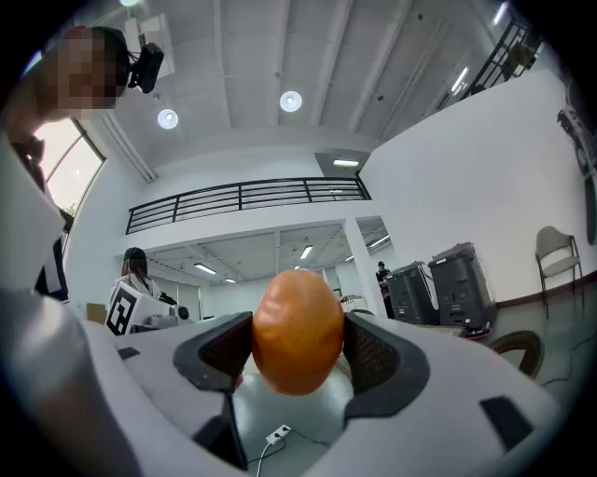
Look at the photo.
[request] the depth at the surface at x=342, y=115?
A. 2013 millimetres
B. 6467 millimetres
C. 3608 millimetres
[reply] C
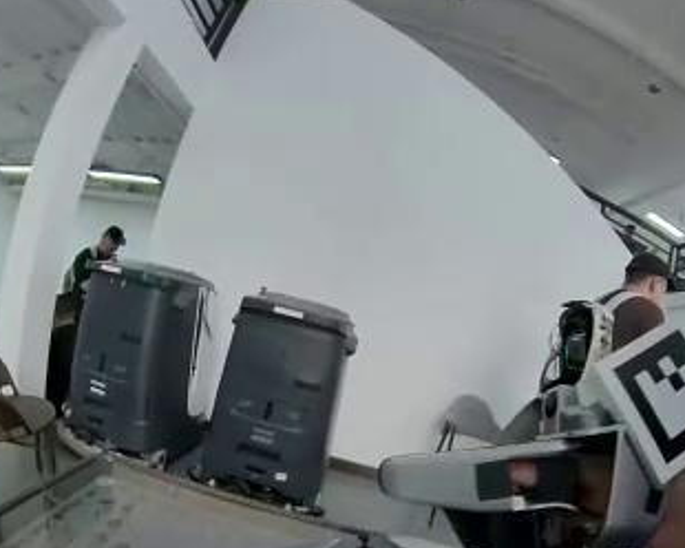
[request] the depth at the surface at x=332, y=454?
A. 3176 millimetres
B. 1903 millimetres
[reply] B
